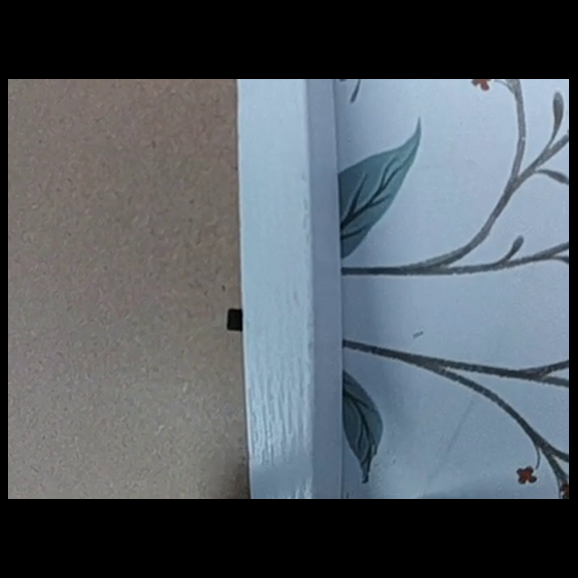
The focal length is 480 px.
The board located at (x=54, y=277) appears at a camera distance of 0.129m.
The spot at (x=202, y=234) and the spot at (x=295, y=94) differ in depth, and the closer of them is the spot at (x=295, y=94).
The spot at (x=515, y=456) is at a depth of 0.083m.
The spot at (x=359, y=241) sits 0.095m from the camera.
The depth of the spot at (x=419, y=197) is 0.089m.
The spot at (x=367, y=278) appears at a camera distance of 0.095m.
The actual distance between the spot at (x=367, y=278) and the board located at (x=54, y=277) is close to 0.092m.
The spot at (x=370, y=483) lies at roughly 0.097m from the camera.
